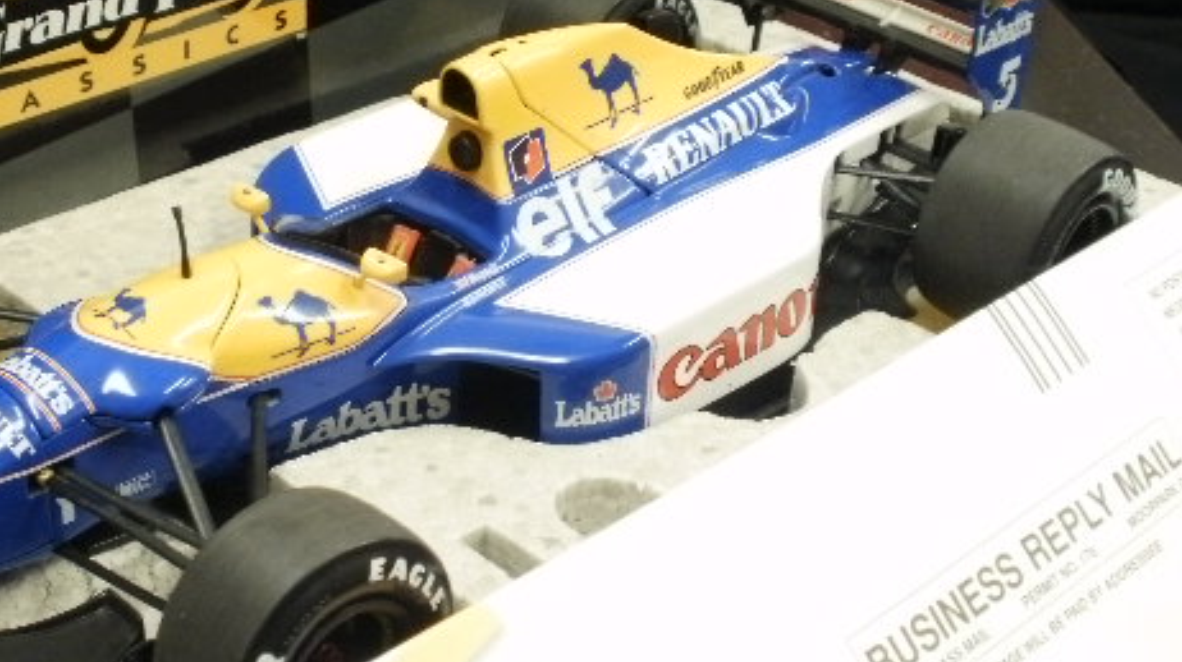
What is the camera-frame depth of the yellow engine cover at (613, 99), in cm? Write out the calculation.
Opposite edges: (468, 181), (756, 55)
Actual size across the line of sight ≈ 5.2 cm
Size in the image = √((756 − 468)² + (181 − 55)²) = 314 px
Focal length ≈ 2080 px
Distance = focal length × actual size / size in the image = 2080 × 5.2 / 314 = 34.4 cm
